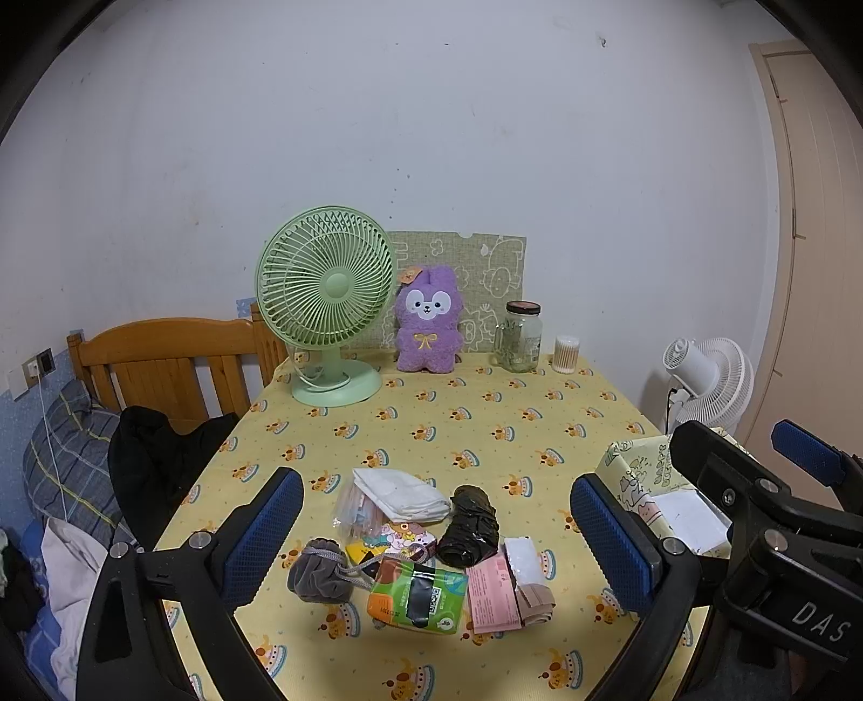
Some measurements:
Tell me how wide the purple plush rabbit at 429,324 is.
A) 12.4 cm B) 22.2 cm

A

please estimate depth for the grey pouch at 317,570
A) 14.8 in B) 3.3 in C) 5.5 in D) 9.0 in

D

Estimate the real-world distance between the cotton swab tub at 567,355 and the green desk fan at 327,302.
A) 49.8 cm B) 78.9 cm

A

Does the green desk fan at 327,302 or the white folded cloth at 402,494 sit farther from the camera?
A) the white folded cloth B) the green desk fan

B

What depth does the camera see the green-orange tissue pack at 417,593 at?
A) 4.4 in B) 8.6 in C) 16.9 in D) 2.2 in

B

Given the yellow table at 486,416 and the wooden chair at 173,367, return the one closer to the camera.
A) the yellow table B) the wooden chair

A

